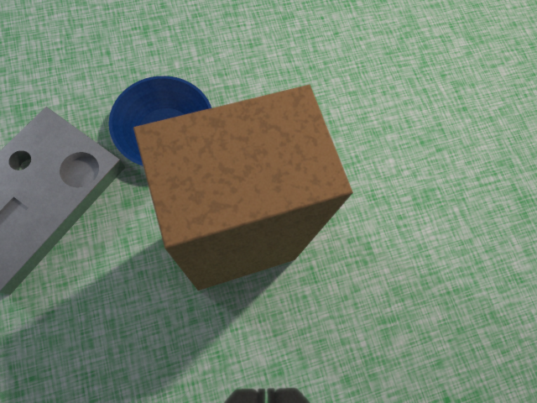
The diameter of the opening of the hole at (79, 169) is 1.5 inches.
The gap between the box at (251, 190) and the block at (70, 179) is 3.5 inches.
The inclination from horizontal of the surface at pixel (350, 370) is 0 degrees.
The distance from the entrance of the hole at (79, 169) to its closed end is 0.5 inches.
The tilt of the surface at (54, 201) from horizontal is 0 degrees.
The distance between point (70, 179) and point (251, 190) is 11.6 inches.
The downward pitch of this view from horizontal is 72 degrees.
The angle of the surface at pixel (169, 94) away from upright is 40 degrees.
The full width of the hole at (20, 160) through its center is 0.9 inches.
